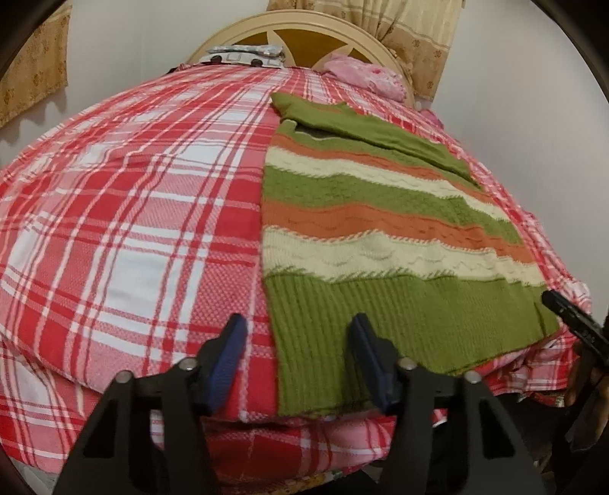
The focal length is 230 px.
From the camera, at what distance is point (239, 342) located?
0.103 metres

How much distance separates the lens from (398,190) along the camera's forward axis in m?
0.225

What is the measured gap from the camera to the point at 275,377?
0.353 ft

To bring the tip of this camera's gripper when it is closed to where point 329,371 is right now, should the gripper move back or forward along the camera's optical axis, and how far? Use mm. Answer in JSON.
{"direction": "back", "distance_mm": 24}

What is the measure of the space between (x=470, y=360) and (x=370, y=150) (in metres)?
0.274

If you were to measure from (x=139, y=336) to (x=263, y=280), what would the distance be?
0.082 meters

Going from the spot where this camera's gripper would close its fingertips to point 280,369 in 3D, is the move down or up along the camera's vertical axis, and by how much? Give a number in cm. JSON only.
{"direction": "down", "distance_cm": 1.9}

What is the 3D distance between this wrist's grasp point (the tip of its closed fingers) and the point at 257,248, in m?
0.057

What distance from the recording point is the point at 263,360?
0.113 metres

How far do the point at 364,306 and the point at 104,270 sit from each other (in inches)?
6.82

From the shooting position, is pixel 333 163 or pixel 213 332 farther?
pixel 333 163

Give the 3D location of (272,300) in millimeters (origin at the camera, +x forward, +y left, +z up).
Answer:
(126, 14, -21)

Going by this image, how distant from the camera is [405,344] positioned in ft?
0.397

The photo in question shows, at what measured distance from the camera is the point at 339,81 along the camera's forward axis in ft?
3.590

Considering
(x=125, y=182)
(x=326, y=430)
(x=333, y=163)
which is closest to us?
(x=326, y=430)

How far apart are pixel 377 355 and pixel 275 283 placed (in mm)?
68

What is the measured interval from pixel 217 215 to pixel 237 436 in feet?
0.497

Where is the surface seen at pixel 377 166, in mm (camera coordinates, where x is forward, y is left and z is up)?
(252, -94, 113)

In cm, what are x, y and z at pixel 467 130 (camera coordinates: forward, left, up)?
(149.5, -158.7, 122.6)

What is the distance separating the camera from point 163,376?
2.66 inches

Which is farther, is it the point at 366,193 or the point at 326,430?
the point at 366,193

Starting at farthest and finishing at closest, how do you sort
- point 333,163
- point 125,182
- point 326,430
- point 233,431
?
1. point 333,163
2. point 125,182
3. point 326,430
4. point 233,431

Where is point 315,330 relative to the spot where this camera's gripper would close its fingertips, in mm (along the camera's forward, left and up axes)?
(-12, -9, -1)

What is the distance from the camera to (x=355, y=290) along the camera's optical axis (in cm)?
13.8

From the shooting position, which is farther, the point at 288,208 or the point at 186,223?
the point at 288,208

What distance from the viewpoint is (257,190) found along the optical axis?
0.189 m

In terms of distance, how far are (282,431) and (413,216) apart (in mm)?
208
